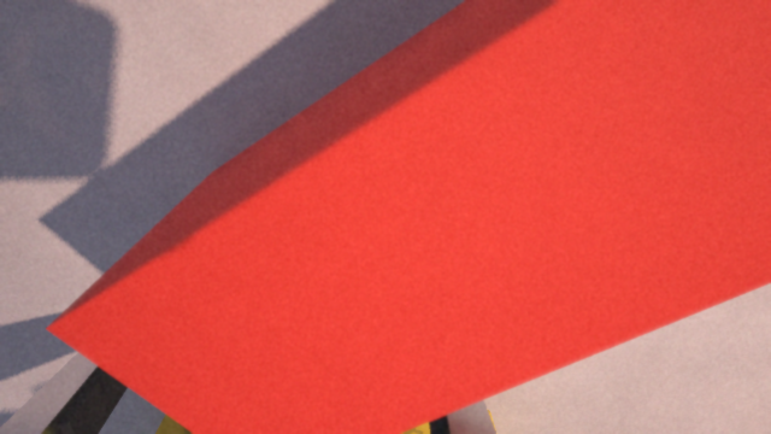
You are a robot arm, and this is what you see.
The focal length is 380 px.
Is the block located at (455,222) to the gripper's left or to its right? right
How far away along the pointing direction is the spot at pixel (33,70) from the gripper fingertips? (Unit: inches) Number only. 0.6
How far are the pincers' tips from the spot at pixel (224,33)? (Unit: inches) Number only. 2.7
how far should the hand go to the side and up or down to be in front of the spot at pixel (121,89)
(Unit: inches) 1.1 to the left; 2.2 up
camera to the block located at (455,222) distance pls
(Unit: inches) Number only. 1.5
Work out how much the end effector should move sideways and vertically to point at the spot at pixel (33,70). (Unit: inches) 1.7 to the left; 2.4 up
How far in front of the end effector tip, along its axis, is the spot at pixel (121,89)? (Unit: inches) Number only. 0.6
